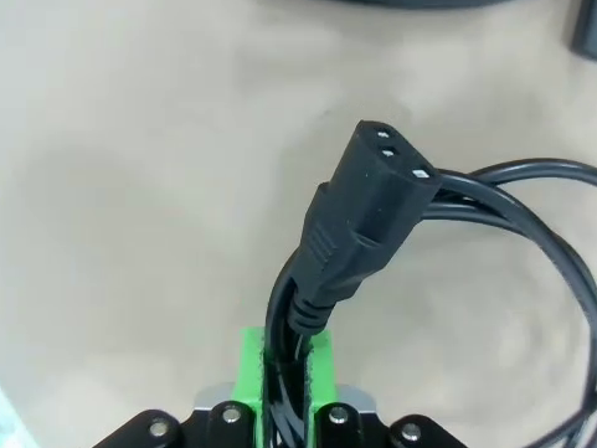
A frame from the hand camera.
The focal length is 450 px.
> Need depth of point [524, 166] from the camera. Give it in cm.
14.3cm
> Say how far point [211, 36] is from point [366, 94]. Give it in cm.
5.9cm
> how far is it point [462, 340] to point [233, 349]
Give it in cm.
10.2cm
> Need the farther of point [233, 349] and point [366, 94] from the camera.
point [233, 349]
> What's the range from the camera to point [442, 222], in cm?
16.8cm
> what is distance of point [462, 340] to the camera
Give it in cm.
18.7cm
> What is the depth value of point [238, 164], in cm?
16.5cm
